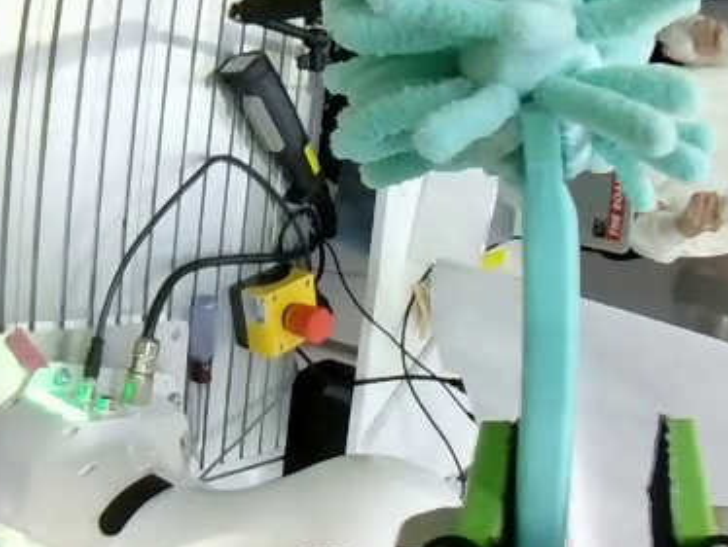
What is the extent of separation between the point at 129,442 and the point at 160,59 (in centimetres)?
29.7

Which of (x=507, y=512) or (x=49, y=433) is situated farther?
(x=49, y=433)

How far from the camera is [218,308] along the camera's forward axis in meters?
0.628

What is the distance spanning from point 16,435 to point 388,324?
376 mm

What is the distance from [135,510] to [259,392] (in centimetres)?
32.5

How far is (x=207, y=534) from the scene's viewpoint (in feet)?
1.155

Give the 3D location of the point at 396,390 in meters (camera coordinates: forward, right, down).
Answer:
(0.713, 0.034, 0.119)

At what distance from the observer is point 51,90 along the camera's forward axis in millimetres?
454

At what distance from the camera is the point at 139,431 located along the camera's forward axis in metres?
0.479

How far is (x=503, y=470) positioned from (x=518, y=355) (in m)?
0.463

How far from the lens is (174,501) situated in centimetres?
38.2

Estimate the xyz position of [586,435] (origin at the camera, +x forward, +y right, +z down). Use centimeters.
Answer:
(50.5, 17.0, 12.0)

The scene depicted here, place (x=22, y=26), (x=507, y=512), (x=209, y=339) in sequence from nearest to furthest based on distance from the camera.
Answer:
(x=507, y=512) < (x=22, y=26) < (x=209, y=339)

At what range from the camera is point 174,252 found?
57.2cm

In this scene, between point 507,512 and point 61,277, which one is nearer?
point 507,512

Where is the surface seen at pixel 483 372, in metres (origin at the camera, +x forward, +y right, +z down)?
(0.627, 0.109, 0.089)

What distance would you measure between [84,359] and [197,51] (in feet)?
0.876

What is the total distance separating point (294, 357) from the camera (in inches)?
29.93

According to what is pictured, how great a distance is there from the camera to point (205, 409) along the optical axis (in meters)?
0.637

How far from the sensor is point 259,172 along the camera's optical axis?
64.0 cm

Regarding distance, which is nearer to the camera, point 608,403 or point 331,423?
point 608,403

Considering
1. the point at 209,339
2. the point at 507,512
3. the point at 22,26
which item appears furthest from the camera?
the point at 209,339

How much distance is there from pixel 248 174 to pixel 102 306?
0.187 metres
